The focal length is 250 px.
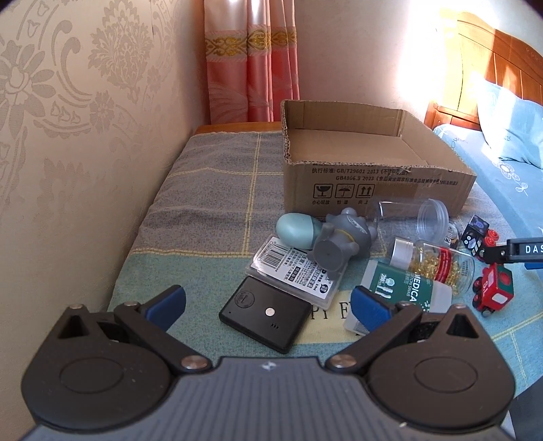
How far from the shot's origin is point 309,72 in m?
0.967

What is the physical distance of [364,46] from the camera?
2.843 feet

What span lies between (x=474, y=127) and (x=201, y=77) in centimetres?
121.8

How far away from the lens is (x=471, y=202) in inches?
12.54

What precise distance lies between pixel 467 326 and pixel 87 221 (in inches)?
11.61

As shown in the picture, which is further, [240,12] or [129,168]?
[240,12]

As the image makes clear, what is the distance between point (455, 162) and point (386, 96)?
98.2 cm

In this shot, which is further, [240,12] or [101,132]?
[240,12]

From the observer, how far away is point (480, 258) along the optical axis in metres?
0.232

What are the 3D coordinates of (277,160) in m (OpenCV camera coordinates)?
(0.015, -0.106, 0.394)

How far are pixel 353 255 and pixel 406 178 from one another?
0.119 m

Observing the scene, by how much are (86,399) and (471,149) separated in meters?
1.152

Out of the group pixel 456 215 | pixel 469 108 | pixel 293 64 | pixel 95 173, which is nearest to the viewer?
pixel 95 173

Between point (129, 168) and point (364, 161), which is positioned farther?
point (364, 161)

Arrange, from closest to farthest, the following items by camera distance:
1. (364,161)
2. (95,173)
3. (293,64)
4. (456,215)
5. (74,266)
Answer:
(74,266)
(95,173)
(456,215)
(364,161)
(293,64)

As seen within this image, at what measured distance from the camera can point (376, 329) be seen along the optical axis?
7.3cm

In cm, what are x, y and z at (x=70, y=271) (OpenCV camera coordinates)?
(-18.3, 4.2, 17.9)

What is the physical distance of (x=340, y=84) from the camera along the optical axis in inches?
39.50

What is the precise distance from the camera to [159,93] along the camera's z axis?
34.2 centimetres

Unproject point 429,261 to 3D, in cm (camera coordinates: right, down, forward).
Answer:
(14.7, 3.2, 19.6)

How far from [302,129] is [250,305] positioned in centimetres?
36.1

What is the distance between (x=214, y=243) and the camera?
10.89 inches

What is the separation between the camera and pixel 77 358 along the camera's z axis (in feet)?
0.159
